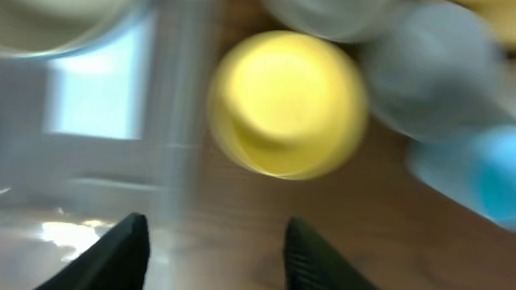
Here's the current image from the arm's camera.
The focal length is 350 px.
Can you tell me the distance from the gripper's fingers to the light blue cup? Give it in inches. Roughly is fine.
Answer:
13
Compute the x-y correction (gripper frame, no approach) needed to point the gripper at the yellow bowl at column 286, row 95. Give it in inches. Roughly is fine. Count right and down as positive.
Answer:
(+3, +2)
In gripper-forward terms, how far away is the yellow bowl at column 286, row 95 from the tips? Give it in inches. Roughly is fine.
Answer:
9
